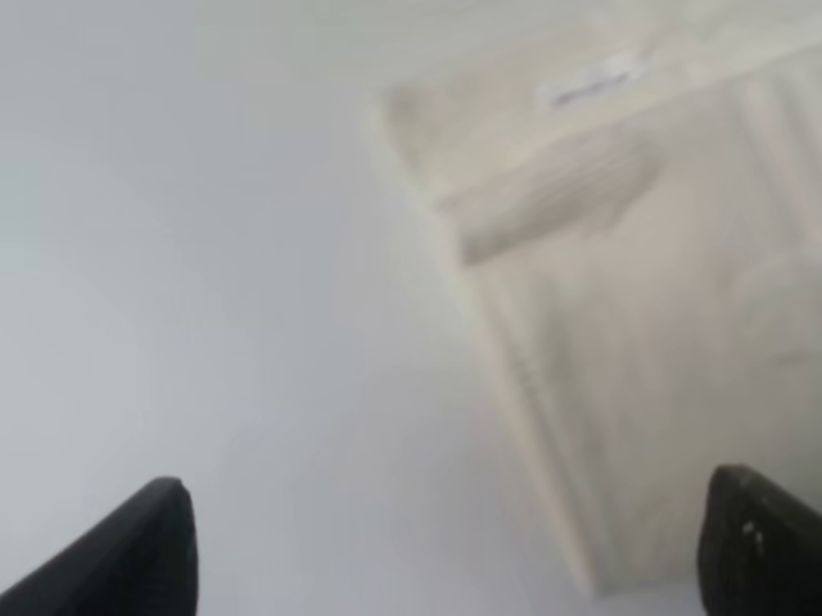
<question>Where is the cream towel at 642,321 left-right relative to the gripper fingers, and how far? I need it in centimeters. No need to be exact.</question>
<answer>Roughly 6 cm to the right.</answer>
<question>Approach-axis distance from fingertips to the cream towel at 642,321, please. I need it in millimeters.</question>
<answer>85 mm.</answer>
